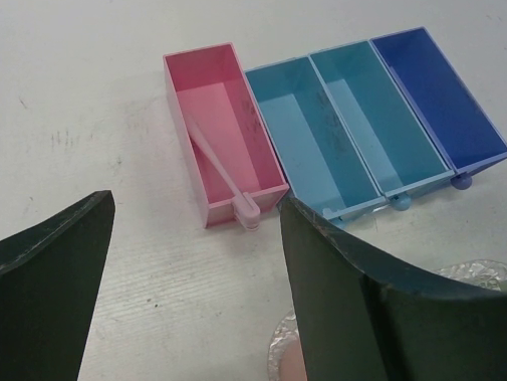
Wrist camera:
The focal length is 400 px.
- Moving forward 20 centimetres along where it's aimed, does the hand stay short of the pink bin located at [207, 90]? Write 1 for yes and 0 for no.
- 1
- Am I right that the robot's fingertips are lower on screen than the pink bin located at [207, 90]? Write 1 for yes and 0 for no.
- 1
